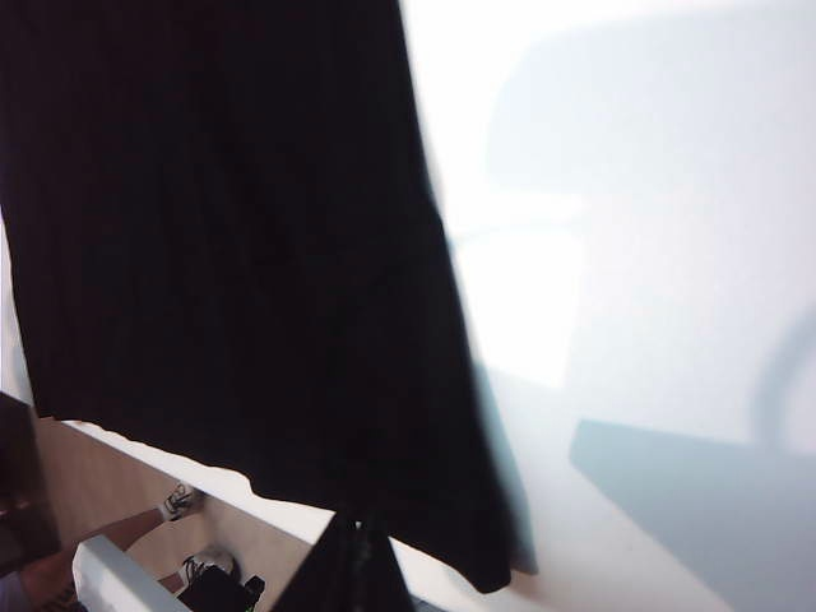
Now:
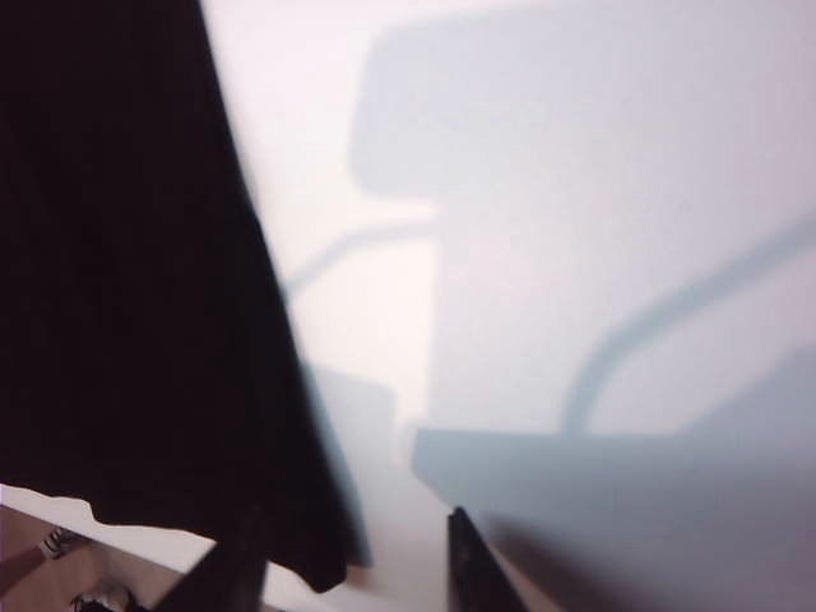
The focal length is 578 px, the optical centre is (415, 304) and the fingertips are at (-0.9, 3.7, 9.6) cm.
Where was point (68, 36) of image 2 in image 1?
[258, 37]
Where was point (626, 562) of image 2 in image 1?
out of view
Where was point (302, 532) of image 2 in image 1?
[468, 528]
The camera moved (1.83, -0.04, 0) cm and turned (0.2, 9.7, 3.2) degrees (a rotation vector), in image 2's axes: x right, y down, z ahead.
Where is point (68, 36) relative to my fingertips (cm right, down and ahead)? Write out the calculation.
Same point in image 1: (258, 37)
Lens distortion: small
Without the rotation = (258, 37) rotated by (-0.2, -9.7, -3.2) degrees = (131, 34)
Disparity in x = 131 - 68 = 63 px
Pixels from centre = 131 - 415 = -284 px
Depth = (focal length × move right - pixels from centre × move ahead) / disparity = (578 × 1.83 - (-284) × 0) / 63 = (1057.74 - 0) / 63 = 1057.74 / 63 = 16.8 cm
Right of the camera = (x - centre x) × depth / focal length = (68 - 415) × 16.8 / 578 = -10.1 cm
Down from the camera = (y - centre y) × depth / focal length = (36 - 304) × 16.8 / 578 = -7.8 cm
Offset = (right, down, depth) - fingertips = (-10.1, -7.8, 16.8) - (-0.9, 3.7, 9.6) = (-9.2, -11.5, 7.2) cm
Between the fingers? no
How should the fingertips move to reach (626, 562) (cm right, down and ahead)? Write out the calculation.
Same point in image 1: out of view, so can't triangulate
Depth by eye ≈ 9.8 cm
Right of the camera = (x - centre x) × depth / focal length = (626 - 415) × 9.8 / 578 = 3.6 cm
Down from the camera = (y - centre y) × depth / focal length = (562 - 304) × 9.8 / 578 = 4.4 cm
Offset = (right, down, depth) - fingertips = (3.6, 4.4, 9.8) - (-0.9, 3.7, 9.6) = (4.5, 0.7, 0.2) cm
Between the fingers? maybe
